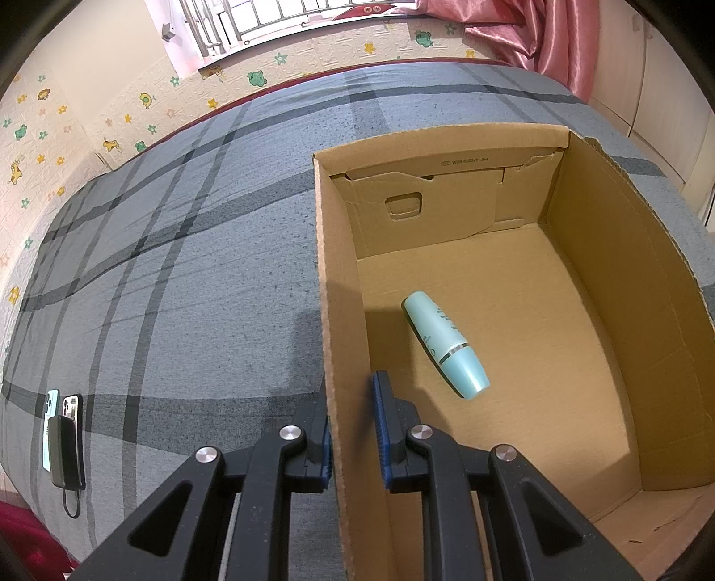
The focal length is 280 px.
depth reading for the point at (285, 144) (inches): 16.1
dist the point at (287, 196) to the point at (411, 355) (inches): 10.0
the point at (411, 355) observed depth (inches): 7.8
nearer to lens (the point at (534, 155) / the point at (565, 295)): point at (534, 155)
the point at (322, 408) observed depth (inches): 3.5
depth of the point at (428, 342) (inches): 7.1
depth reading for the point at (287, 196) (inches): 12.9
